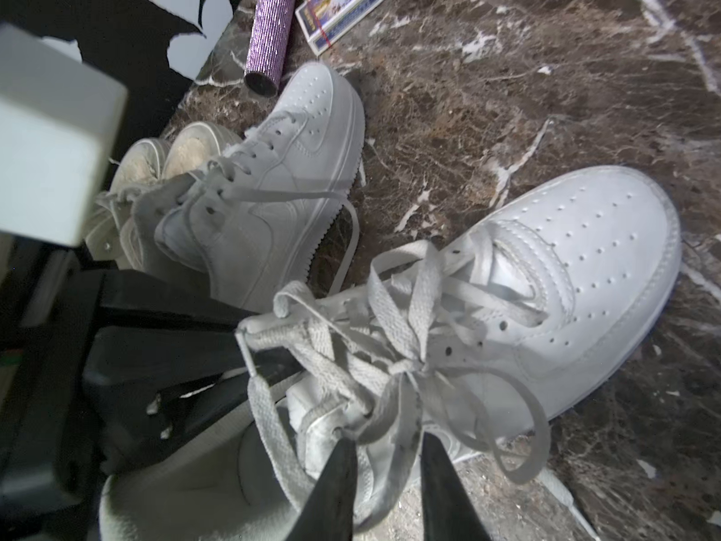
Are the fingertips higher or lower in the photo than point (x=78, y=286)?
lower
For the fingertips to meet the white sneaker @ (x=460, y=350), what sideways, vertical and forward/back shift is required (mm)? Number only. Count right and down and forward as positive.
(32, -5, 40)
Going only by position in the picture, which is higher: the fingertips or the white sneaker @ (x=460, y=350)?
the white sneaker @ (x=460, y=350)
